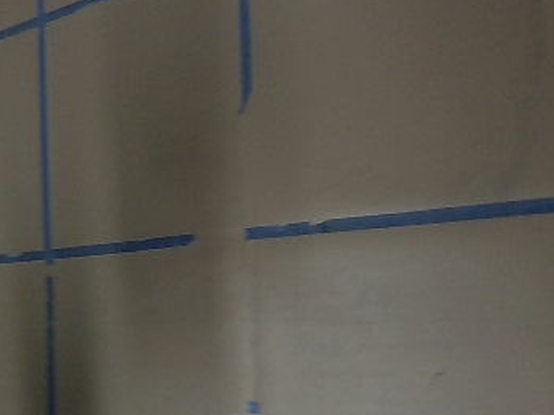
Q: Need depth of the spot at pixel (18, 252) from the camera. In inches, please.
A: around 29.6 inches
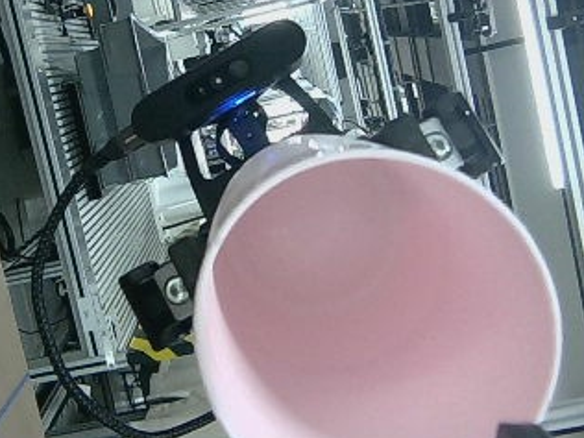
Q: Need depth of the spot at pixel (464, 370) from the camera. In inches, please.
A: around 11.1 inches
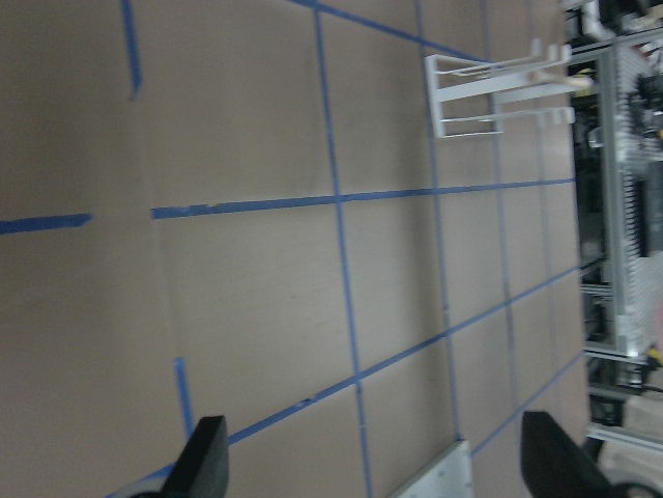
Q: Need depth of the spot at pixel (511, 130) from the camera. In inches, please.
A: around 39.6 inches
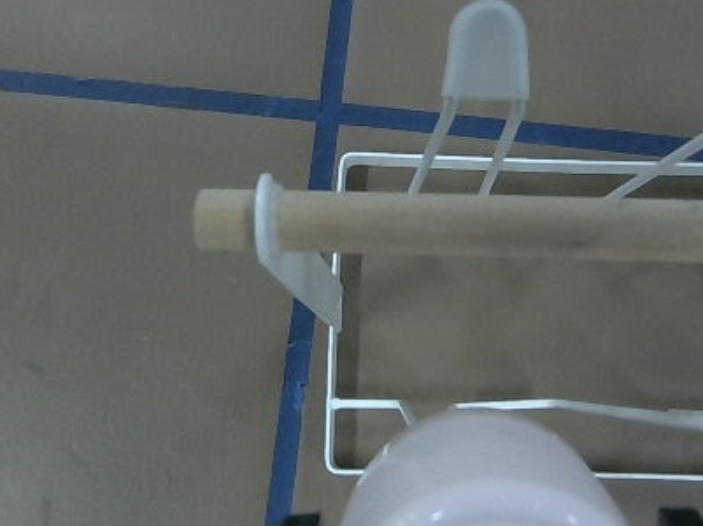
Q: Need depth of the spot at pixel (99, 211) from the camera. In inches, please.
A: around 14.3 inches
